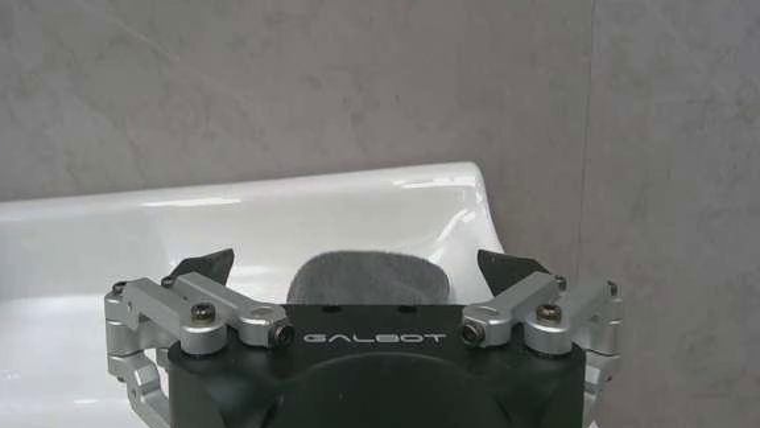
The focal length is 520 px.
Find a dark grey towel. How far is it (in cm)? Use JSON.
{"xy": [367, 278], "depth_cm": 27.1}
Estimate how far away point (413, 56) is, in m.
0.323
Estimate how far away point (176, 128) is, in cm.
34.1
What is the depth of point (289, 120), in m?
0.338
